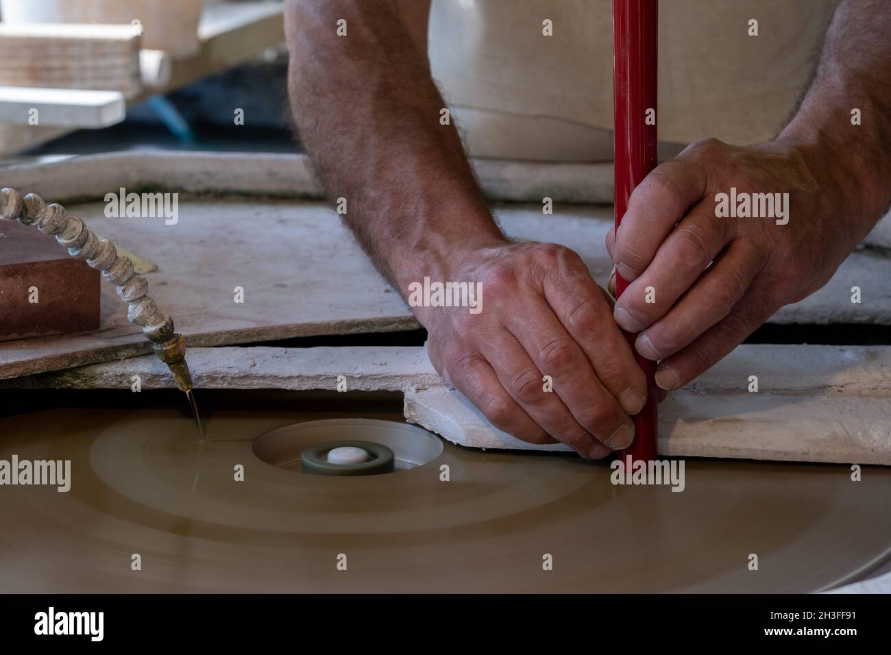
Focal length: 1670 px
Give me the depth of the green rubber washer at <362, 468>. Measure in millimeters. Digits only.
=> 958
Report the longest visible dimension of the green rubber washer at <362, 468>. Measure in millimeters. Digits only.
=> 55
